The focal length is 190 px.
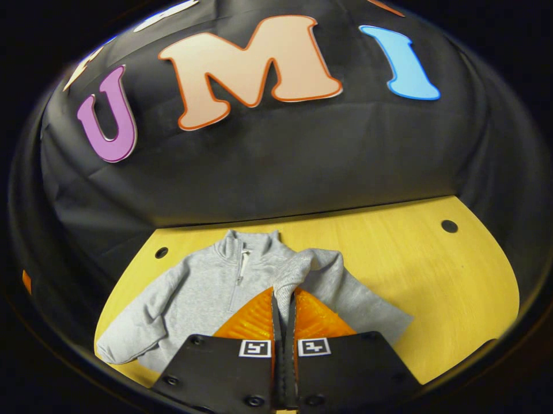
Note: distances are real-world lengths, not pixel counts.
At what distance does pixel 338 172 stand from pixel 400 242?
244 millimetres

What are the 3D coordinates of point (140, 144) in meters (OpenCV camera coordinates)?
(-0.364, -0.191, 0.368)

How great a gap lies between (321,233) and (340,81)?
1.377 feet

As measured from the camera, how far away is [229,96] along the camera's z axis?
1.093 feet

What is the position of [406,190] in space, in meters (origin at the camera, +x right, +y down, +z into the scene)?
(0.377, -0.059, 0.439)

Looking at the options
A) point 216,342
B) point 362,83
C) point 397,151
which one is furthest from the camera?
point 397,151

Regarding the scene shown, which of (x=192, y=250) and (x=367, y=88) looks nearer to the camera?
(x=367, y=88)

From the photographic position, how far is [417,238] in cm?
33.0

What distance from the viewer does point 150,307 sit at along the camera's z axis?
0.859 ft

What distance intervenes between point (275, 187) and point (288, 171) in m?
0.06

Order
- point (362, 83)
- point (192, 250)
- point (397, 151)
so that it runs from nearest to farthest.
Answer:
point (362, 83), point (397, 151), point (192, 250)

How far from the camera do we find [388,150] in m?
0.39

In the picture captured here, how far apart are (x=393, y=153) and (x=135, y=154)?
2.269 ft

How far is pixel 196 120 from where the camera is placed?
36.0 cm

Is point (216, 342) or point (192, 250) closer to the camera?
point (216, 342)

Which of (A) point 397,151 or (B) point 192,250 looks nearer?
(A) point 397,151

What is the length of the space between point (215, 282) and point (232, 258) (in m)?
0.08

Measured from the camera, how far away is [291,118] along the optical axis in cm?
36.9

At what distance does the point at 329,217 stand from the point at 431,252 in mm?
286

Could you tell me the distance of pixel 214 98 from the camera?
0.33 meters

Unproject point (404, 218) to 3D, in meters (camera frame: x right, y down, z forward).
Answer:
(0.330, 0.033, 0.396)

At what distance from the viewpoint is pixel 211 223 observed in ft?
1.87

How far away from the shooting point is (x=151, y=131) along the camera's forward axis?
35.8 centimetres
